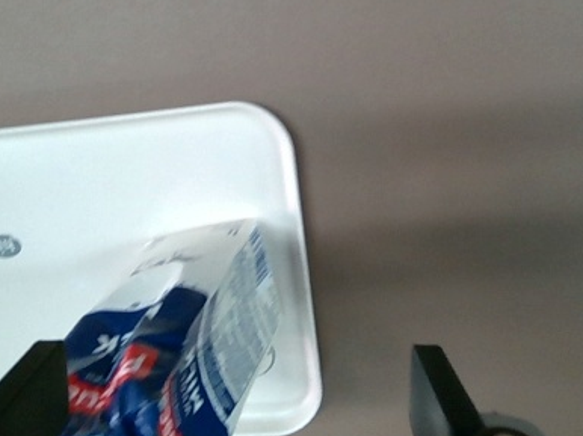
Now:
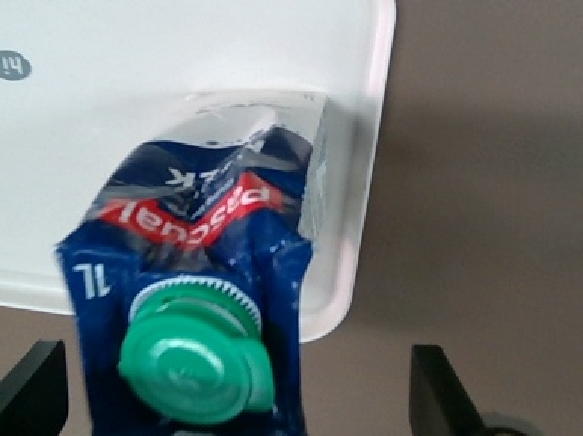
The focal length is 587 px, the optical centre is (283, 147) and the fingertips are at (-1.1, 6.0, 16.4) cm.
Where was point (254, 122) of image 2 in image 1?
[166, 280]
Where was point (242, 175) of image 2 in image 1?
[130, 346]
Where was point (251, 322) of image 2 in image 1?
out of view
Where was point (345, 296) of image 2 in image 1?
[316, 386]
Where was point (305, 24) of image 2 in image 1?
[225, 168]
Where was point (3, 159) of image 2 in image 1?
[14, 321]
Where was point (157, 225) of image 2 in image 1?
[75, 395]
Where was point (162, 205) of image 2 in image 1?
[81, 377]
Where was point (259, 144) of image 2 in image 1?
[157, 307]
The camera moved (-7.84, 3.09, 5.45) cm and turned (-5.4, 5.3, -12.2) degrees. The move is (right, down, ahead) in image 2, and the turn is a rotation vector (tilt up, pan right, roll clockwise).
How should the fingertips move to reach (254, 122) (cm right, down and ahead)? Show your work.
Same point in image 1: (166, 280)
Lens distortion: small
With the camera's turn undone = (166, 280) rotated by (5.4, -5.3, 12.2) degrees = (91, 192)
Shift in x = 91 − 254 = -163 px
Pixels from centre = 91 − 283 = -192 px
Depth = (focal length × move right − pixels from centre × move ahead) / shift = (587 × (-7.84) − (-192) × 5.45) / (-163) = (-4602.08 − (-1046.4)) / (-163) = -3555.68 / (-163) = 21.8 cm
Right of the camera = (x − centre x) × depth / focal length = (254 − 283) × 21.8 / 587 = -1.1 cm
Down from the camera = (y − centre y) × depth / focal length = (122 − 147) × 21.8 / 587 = -0.9 cm
Offset = (right, down, depth) − fingertips = (-1.1, -0.9, 21.8) − (-1.1, 6.0, 16.4) = (0.0, -6.9, 5.4) cm
Between the fingers? no
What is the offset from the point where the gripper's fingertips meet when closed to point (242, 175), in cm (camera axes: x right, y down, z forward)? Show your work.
Same point in image 1: (130, 346)
Lens distortion: small
With the camera's turn undone = (130, 346) rotated by (5.4, -5.3, 12.2) degrees = (42, 249)
Shift in x = 42 − 242 = -200 px
Pixels from centre = 42 − 283 = -241 px
Depth = (focal length × move right − pixels from centre × move ahead) / shift = (587 × (-7.84) − (-241) × 5.45) / (-200) = (-4602.08 − (-1313.45)) / (-200) = -3288.63 / (-200) = 16.4 cm
Right of the camera = (x − centre x) × depth / focal length = (242 − 283) × 16.4 / 587 = -1.1 cm
Down from the camera = (y − centre y) × depth / focal length = (175 − 147) × 16.4 / 587 = 0.8 cm
Offset = (right, down, depth) − fingertips = (-1.1, 0.8, 16.4) − (-1.1, 6.0, 16.4) = (0.0, -5.2, 0.0) cm
Between the fingers? no
